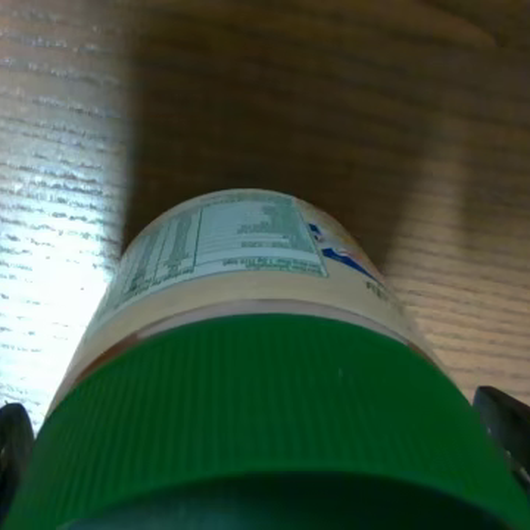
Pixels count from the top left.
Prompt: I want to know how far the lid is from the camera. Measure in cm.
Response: around 5.1 cm

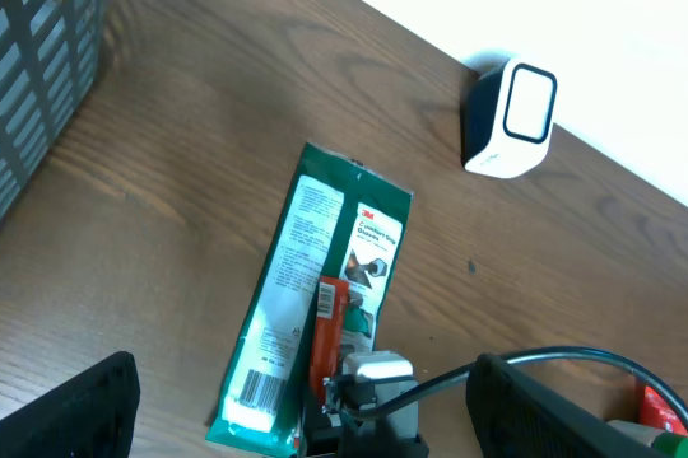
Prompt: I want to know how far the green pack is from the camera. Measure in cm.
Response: around 43.5 cm

